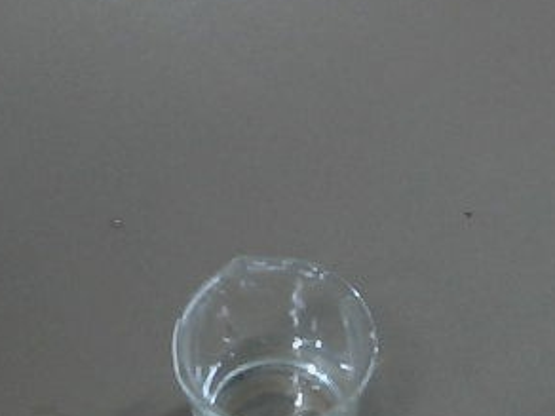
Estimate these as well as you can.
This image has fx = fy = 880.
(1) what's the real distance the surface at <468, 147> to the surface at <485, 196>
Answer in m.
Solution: 0.024 m
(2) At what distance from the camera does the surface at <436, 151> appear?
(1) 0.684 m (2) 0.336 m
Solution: 2
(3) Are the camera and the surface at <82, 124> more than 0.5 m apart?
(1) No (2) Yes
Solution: 1
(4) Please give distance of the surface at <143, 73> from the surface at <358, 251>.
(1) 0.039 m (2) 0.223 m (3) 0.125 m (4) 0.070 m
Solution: 3
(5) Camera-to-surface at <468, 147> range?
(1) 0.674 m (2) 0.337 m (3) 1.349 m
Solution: 2
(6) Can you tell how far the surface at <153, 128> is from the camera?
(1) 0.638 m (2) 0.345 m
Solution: 2
